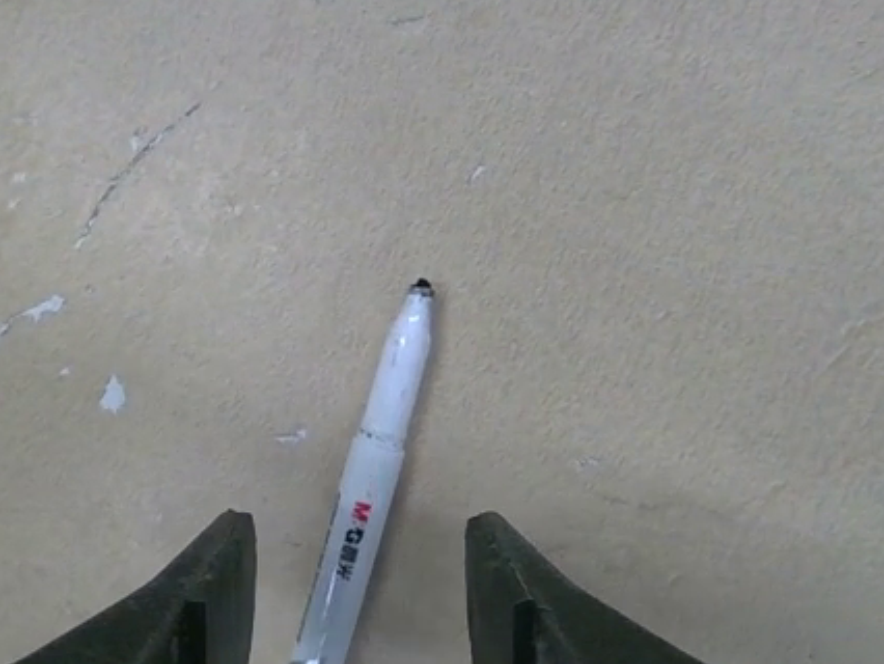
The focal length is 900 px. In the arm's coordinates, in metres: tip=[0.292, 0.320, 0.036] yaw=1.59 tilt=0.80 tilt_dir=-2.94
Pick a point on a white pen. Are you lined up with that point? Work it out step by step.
White pen: at (380, 445)
Going straight down, the gripper lands at: (374, 516)
Gap right in the image ≈ 0.001 m
Gap up in the image ≈ 0.013 m
Image right, in the arm's axes = (cos(yaw), sin(yaw)) = (cos(1.59), sin(1.59)) = (-0.019, 1.000)
Image up, in the arm's axes = (-sin(yaw), cos(yaw)) = (-1.000, -0.019)
Move = gap right · image right + gap up · image up = 0.001 · (-0.019, 1.000) + 0.013 · (-1.000, -0.019) = (-0.013, 0.001) m
Goal = tip + move = (0.292, 0.320) + (-0.013, 0.001) = (0.279, 0.321) m
Distance to move = √((-0.013)² + 0.001²) = 0.013 m
Lined up (within 0.02 m)? 0.013 < 0.02, so yes
